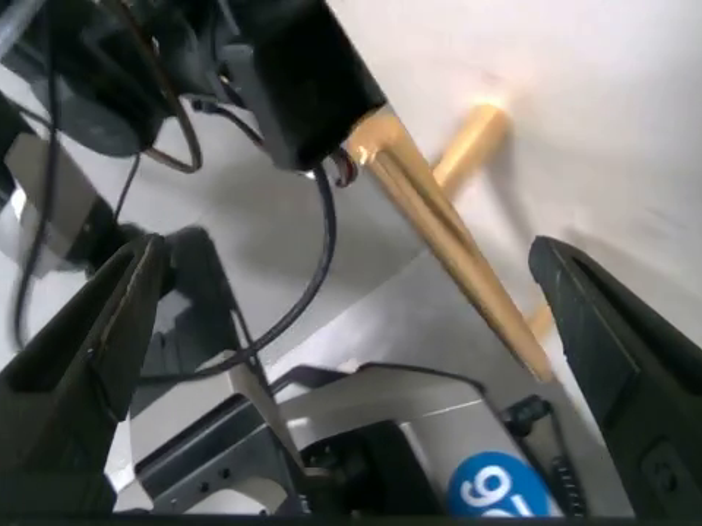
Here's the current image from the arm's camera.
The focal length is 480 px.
Q1. Please estimate how far the surface at (458, 503) lies from the surface at (193, 469).
A. 29.5 cm
B. 13.8 cm
C. 62.9 cm
D. 6.5 cm
A1. A

Q2. Please estimate how far the surface at (382, 395) lies from the surface at (176, 414).
A. 51.4 cm
B. 29.4 cm
A2. B

Q3. Please estimate how far the surface at (538, 437) lies from the surface at (158, 440).
A. 41.1 cm
B. 28.5 cm
A3. A

Q4. Tell me how far into the scene the surface at (158, 440) sits, measured from the camera.
A. 23.5 cm
B. 40.2 cm
C. 68.9 cm
D. 13.7 cm
A4. B

Q5. Range to the surface at (538, 437)?
A. 93.9 cm
B. 32.3 cm
C. 160.3 cm
D. 55.1 cm
A5. D

Q6. Judge whether the surface at (458, 503) lies more than 20 cm away from the camera.
A. Yes
B. No
A6. A

Q7. What distance is the surface at (224, 484) from the camera at?
A. 88.0 cm
B. 41.9 cm
C. 60.7 cm
D. 28.9 cm
A7. B

Q8. What's the depth of the surface at (176, 414) in this frame?
A. 41.4 cm
B. 83.1 cm
A8. A

